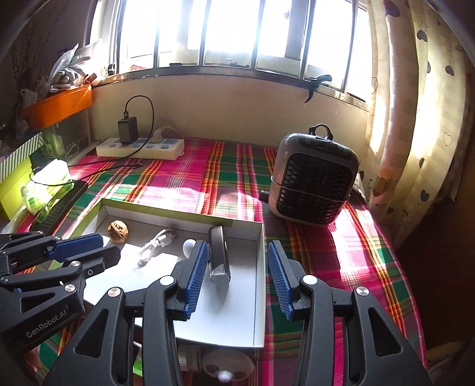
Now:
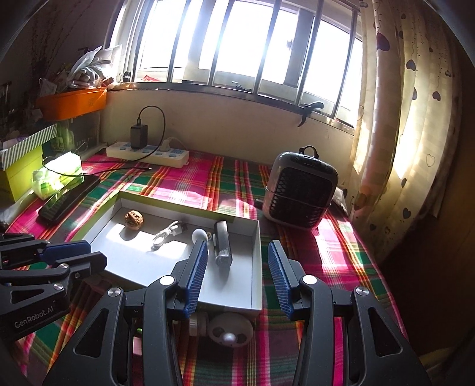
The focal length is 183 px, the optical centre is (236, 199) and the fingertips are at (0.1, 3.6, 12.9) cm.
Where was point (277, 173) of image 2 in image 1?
[284, 160]
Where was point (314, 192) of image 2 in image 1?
[330, 182]
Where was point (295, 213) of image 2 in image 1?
[308, 207]
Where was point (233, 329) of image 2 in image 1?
[229, 367]
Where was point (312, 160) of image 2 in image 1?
[325, 142]
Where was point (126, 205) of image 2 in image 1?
[112, 213]
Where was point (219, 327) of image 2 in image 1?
[213, 365]
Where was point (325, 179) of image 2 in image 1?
[343, 166]
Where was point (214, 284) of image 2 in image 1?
[210, 306]
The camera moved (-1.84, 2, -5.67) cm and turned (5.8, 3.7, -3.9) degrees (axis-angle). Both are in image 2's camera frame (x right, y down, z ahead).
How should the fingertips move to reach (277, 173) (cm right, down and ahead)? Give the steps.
Same point in image 1: (284, 160)
Lens distortion: small
Without the rotation = (284, 160) rotated by (-5.8, -3.7, 3.9) degrees = (273, 182)
Shift in y = 182 − 173 = 9 px, too small to triangulate
Depth ≈ 29.2 cm
Right of the camera ≈ 6.8 cm
Down from the camera ≈ -4.2 cm
From the fingertips = (right, down, depth) − fingertips = (6.8, -4.2, 29.2) − (0.1, 3.6, 12.9) = (6.7, -7.8, 16.3) cm
Would the fingertips close on that exact spot? no
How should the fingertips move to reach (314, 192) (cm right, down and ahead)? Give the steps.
Same point in image 1: (330, 182)
Lens distortion: large, but it has little effect on this depth
Without the rotation = (330, 182) rotated by (-5.8, -3.7, 3.9) degrees = (316, 207)
Shift in y = 207 − 192 = 15 px
Pixels from centre = 207 − 199 = 8 px
Depth = (focal length × move down − pixels from centre × move ahead) / shift = (183 × 2 − 8 × (-5.67)) / 15 = (366 − (-45.36)) / 15 = 411.36 / 15 = 27.4 cm
Right of the camera ≈ 12.5 cm
Down from the camera ≈ -1.1 cm
From the fingertips = (right, down, depth) − fingertips = (12.5, -1.1, 27.4) − (0.1, 3.6, 12.9) = (12.4, -4.7, 14.5) cm
Would the fingertips close on that exact spot? no
